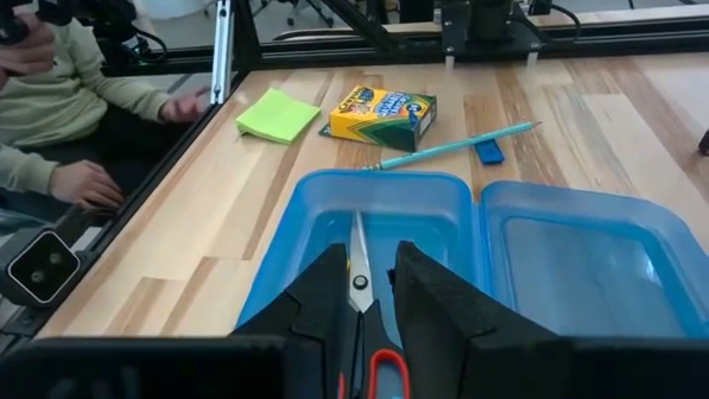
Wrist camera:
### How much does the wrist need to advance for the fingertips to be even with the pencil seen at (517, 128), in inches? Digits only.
11.5

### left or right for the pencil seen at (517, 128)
right

